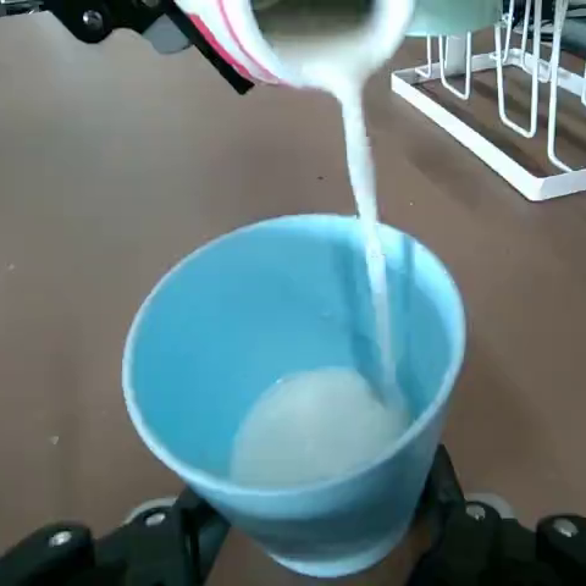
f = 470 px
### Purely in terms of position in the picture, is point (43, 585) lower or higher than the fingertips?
lower

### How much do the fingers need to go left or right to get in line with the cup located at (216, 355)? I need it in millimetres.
left by 31 mm

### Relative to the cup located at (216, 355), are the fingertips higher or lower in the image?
lower

